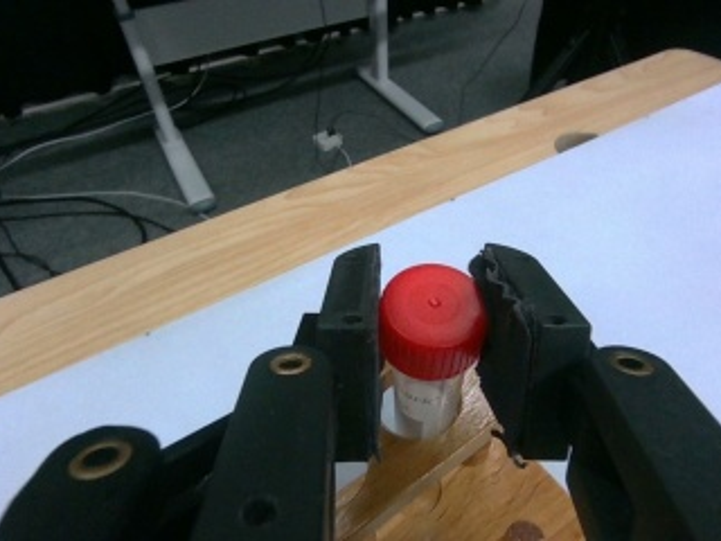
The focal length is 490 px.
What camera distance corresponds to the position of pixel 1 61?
5.286 ft

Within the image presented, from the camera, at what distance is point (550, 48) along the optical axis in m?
1.34

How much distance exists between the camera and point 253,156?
58.80 inches

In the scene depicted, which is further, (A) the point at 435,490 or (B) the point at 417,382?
(A) the point at 435,490

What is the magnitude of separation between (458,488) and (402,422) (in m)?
0.09

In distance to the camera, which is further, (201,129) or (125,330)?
(201,129)

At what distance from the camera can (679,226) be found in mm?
294

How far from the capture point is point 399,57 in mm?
1936

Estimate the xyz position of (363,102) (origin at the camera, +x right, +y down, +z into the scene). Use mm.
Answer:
(14, -580, 1693)

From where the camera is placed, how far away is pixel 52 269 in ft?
3.99

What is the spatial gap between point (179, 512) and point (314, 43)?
87.18 inches

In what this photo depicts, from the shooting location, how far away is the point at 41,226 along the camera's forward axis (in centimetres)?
133.4

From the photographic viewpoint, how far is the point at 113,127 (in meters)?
1.67

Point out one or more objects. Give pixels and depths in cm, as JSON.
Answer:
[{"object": "red-capped tube", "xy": [431, 323], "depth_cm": 8.8}, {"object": "wooden rack", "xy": [472, 497], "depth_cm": 17.7}]

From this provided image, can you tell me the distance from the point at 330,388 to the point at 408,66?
1989mm

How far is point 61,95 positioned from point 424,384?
2059 millimetres

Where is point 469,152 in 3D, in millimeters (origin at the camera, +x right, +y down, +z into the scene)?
(90, -97, 397)

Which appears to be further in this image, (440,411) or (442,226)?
(442,226)
